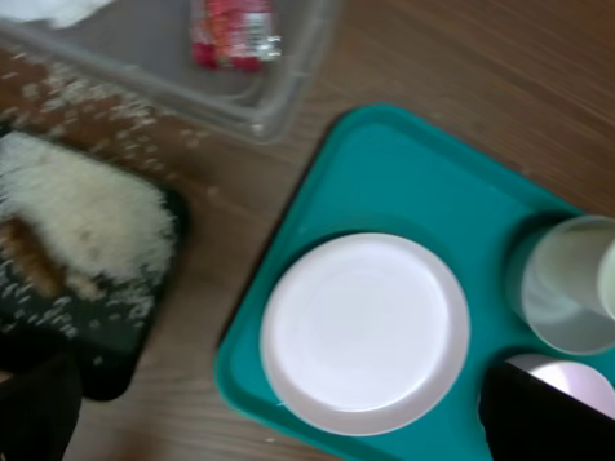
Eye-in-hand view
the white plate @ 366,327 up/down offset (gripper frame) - Down: 17.9 cm.
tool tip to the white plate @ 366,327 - 30.8 cm.
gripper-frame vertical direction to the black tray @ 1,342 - Down.
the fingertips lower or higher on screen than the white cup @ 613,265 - Lower.
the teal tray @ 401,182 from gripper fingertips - 31.1 cm.
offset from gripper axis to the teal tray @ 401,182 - Right: 10.6 cm, down: 5.6 cm.
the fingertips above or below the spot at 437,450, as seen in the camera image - Above.
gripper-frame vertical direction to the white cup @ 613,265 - Down.
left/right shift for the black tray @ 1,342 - Left: 24.3 cm.
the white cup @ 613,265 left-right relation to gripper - Right.
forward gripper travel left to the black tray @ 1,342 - 20.8 cm.
